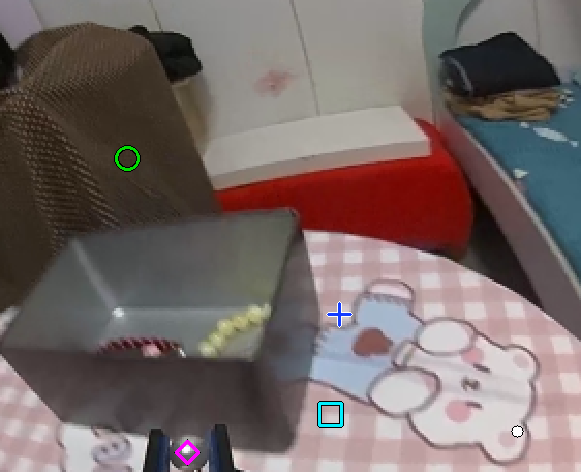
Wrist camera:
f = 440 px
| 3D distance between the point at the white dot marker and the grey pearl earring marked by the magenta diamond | 151 mm. |
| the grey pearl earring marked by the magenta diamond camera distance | 114 mm. |
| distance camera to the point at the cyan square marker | 200 mm. |
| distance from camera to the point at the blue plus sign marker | 253 mm. |
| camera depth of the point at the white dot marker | 173 mm. |
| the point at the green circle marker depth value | 828 mm. |
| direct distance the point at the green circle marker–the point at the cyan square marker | 750 mm. |
